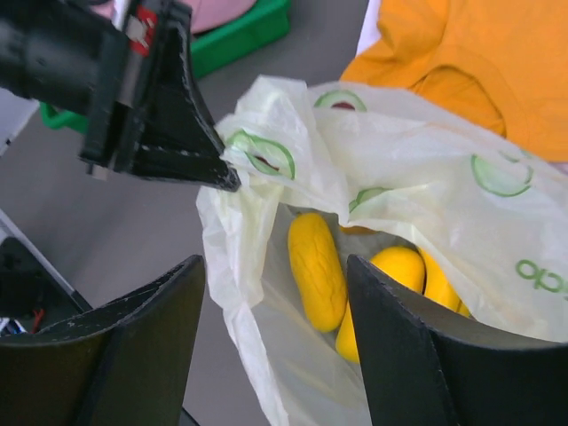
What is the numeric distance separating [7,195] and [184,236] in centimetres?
33.3

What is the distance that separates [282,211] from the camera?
1.330ft

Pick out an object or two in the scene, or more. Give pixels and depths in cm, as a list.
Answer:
- bag (426, 195): 21.5 cm
- bananas (316, 270): 34.1 cm

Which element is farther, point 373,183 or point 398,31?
point 398,31

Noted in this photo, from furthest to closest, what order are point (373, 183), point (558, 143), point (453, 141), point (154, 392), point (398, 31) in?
1. point (398, 31)
2. point (558, 143)
3. point (373, 183)
4. point (453, 141)
5. point (154, 392)

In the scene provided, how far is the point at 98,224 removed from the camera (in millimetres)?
484

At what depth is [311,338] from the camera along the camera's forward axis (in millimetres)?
344

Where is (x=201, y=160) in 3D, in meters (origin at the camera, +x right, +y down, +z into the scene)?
(-0.055, -0.038, 0.234)

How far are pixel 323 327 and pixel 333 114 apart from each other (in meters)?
0.209

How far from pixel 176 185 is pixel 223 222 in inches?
8.77

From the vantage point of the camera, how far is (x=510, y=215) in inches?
6.60

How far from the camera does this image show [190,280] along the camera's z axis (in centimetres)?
12.3

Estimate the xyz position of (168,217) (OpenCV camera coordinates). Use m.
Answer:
(-0.152, 0.003, 0.456)

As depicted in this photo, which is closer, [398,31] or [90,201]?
[398,31]

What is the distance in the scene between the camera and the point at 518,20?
34.8 cm

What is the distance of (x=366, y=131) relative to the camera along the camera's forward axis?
22.9 centimetres

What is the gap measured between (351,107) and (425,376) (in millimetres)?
266

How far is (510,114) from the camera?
1.122 ft
